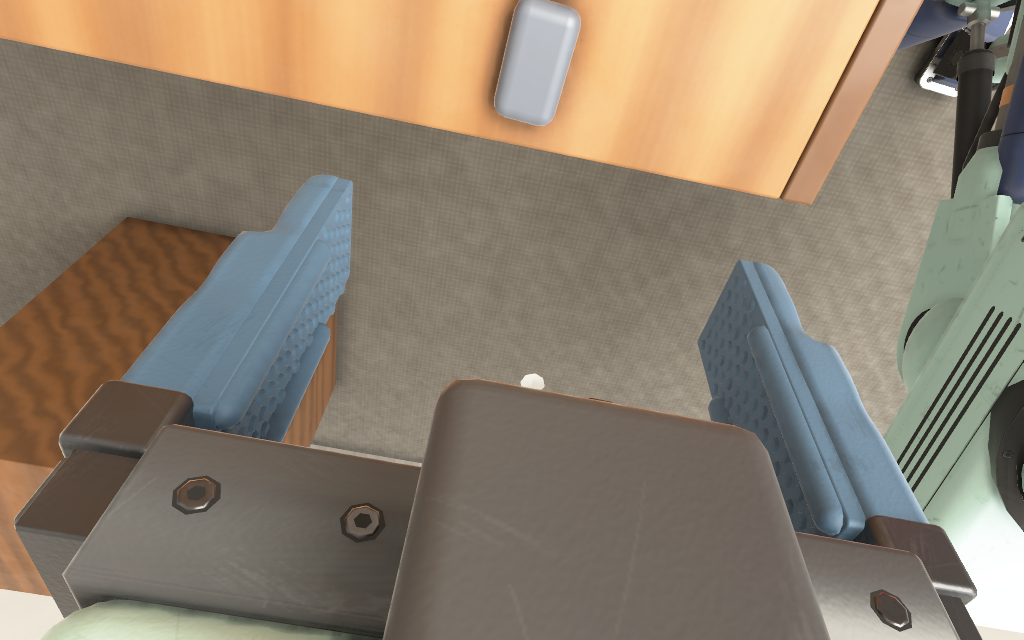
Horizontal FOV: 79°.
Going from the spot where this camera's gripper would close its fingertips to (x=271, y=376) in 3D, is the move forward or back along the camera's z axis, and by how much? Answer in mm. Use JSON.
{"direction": "back", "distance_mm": 48}

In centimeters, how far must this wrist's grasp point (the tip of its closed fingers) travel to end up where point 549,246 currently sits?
100.1

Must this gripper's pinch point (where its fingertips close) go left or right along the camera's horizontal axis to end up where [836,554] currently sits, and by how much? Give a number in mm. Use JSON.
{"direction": "right", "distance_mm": 33}

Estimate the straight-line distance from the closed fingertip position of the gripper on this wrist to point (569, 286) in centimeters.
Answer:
105.1

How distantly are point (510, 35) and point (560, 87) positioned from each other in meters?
0.026

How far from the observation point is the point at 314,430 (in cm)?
127.8

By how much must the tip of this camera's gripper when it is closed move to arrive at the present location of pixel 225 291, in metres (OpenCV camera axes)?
(-0.056, 0.009, -0.051)

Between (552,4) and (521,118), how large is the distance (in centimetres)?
4.2

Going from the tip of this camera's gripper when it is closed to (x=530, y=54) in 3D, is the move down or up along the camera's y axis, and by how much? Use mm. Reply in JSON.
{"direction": "up", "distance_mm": 84}

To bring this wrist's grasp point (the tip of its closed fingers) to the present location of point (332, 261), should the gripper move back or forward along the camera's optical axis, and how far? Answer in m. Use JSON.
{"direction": "back", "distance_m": 0.018}

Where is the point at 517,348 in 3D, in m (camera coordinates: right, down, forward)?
(0.012, 0.060, 1.309)

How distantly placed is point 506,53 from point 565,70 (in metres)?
0.023

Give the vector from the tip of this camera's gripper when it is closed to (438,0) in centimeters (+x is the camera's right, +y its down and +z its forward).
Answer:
(-3.4, -10.5, 7.2)

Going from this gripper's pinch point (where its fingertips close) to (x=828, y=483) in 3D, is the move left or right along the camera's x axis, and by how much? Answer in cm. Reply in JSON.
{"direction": "right", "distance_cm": 4.4}

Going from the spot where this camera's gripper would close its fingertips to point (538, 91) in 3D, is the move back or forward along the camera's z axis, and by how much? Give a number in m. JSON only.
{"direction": "forward", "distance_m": 0.078}

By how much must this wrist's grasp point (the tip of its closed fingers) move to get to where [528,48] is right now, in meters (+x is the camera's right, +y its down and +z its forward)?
(-0.001, -0.086, 0.069)

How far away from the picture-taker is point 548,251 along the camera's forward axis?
1.156m

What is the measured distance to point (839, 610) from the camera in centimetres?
7.0

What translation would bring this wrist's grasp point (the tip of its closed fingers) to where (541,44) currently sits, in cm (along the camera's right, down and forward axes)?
(0.4, -8.7, 6.7)

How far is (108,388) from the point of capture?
0.084 metres
